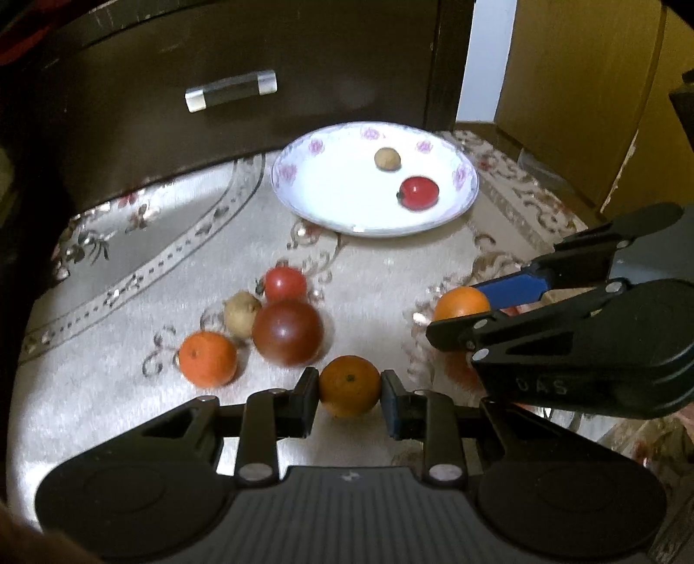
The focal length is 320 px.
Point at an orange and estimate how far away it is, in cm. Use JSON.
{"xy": [349, 384], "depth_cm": 13.5}
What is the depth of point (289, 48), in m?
0.240
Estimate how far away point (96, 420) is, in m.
0.156
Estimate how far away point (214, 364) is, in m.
0.165
